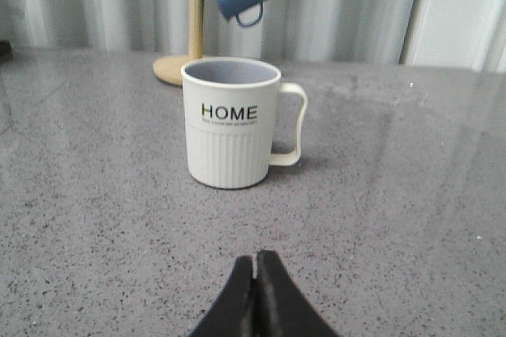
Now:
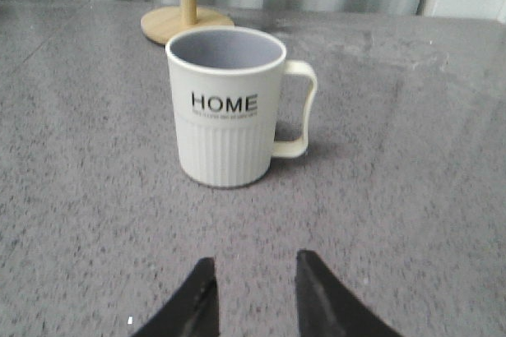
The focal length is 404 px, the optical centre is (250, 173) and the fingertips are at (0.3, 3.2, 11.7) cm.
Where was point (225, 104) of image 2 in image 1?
[229, 113]
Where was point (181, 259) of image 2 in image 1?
[191, 239]
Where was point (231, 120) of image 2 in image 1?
[235, 127]
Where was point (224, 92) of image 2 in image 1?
[229, 102]
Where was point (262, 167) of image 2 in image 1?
[261, 171]
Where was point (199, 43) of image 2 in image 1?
[208, 67]
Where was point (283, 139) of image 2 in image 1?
[279, 152]
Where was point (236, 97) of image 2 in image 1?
[239, 107]
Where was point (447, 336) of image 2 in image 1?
[421, 297]
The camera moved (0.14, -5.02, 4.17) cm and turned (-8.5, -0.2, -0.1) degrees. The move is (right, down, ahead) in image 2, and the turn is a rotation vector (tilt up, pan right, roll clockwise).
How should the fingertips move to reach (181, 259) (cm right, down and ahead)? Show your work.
Match in image 1: (191, 239)
Lens distortion: small
Without the rotation = (191, 239) rotated by (8.5, 0.2, 0.1) degrees = (193, 178)
Shift in y = 178 − 259 = -81 px
Pixels from centre = 178 − 173 = 5 px
Depth = (focal length × move down − pixels from centre × move ahead) ÷ shift = (404 × (-5.02) − 5 × 4.17) ÷ (-81) = (-2028.08 − 20.85) ÷ (-81) = -2048.93 ÷ (-81) = 25.3 cm
Right of the camera = (x − centre x) × depth ÷ focal length = (181 − 250) × 25.3 ÷ 404 = -4.3 cm
Down from the camera = (y − centre y) × depth ÷ focal length = (259 − 173) × 25.3 ÷ 404 = 5.4 cm
Offset = (right, down, depth) − fingertips = (-4.3, 5.4, 25.3) − (0.3, 3.2, 11.7) = (-4.6, 2.2, 13.6) cm
Between the fingers? no
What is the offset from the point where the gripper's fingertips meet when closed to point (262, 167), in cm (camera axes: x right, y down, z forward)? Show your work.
Match in image 1: (261, 171)
Lens distortion: small
Without the rotation = (261, 171) rotated by (8.5, 0.2, 0.1) degrees = (263, 111)
Shift in y = 111 − 167 = -56 px
Pixels from centre = 111 − 173 = -62 px
Depth = (focal length × move down − pixels from centre × move ahead) ÷ shift = (404 × (-5.02) − (-62) × 4.17) ÷ (-56) = (-2028.08 − (-258.54)) ÷ (-56) = -1769.54 ÷ (-56) = 31.6 cm
Right of the camera = (x − centre x) × depth ÷ focal length = (262 − 250) × 31.6 ÷ 404 = 0.9 cm
Down from the camera = (y − centre y) × depth ÷ focal length = (167 − 173) × 31.6 ÷ 404 = -0.5 cm
Offset = (right, down, depth) − fingertips = (0.9, -0.5, 31.6) − (0.3, 3.2, 11.7) = (0.6, -3.7, 19.9) cm
Between the fingers? no
